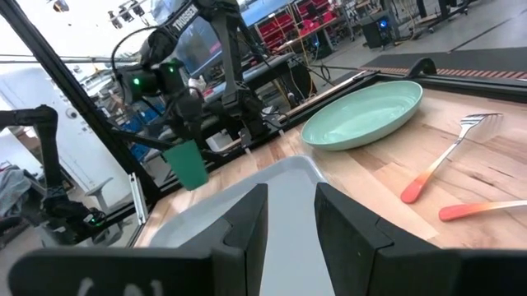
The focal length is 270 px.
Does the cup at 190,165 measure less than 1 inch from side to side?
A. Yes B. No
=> B.
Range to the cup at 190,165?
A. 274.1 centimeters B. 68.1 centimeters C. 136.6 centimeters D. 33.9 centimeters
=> B.
